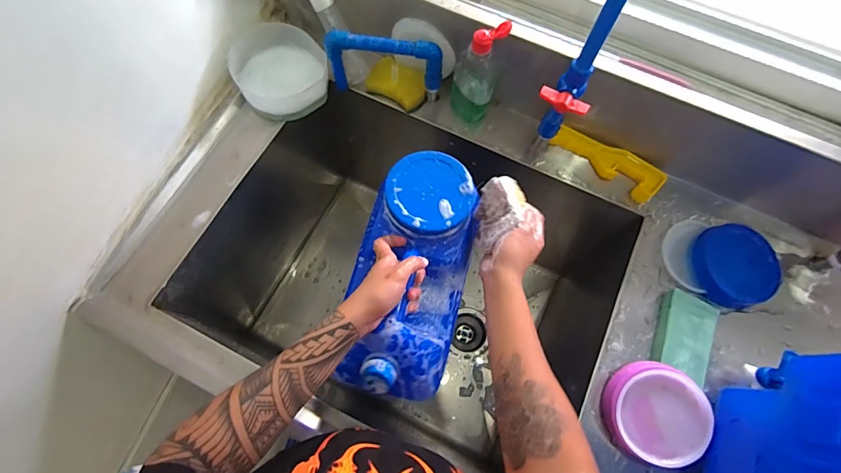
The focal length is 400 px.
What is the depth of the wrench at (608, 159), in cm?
66.0
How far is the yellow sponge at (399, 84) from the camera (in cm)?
70.8
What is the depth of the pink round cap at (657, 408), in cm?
52.9
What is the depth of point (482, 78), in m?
0.614
